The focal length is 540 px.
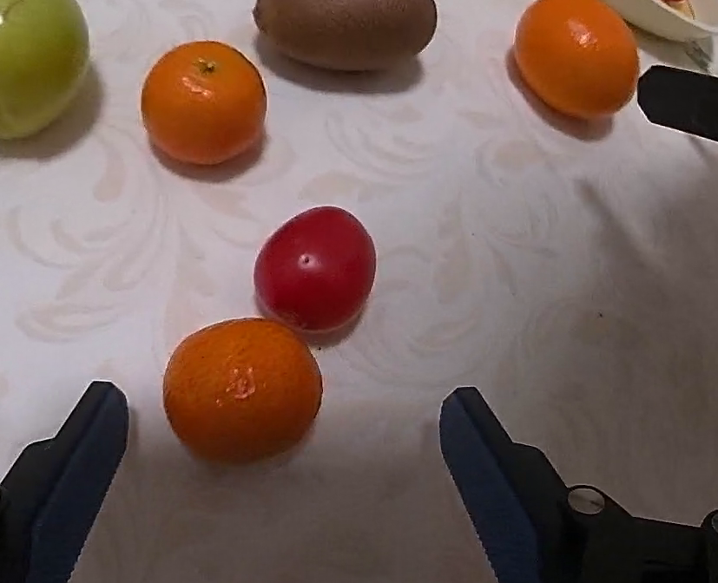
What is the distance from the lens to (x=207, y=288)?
143 millimetres

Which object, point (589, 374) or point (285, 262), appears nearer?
point (285, 262)

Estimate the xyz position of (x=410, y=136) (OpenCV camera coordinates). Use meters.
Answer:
(0.019, -0.054, 0.182)

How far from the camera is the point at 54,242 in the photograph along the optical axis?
0.134 meters

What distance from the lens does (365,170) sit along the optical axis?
171 millimetres

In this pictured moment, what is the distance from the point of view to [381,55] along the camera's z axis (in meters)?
0.169

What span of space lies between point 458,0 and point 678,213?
143mm

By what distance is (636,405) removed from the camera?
16.8 cm

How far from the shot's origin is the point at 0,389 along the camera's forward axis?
11.5 cm

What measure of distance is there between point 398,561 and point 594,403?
0.082 meters

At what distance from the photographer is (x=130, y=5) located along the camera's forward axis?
0.173m

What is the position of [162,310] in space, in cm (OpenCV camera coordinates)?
(-5.2, 0.5, 13.7)

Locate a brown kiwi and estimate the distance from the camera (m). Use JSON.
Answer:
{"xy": [347, 9], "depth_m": 0.155}

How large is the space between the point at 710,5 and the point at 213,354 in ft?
1.350

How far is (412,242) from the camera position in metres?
0.166

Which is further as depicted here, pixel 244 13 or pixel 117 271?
pixel 244 13

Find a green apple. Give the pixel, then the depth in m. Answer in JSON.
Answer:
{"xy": [3, 52], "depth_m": 0.107}

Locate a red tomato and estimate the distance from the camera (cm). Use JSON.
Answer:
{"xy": [315, 268], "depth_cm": 12.8}

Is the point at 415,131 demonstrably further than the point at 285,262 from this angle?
Yes

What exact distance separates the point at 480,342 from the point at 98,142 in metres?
0.134
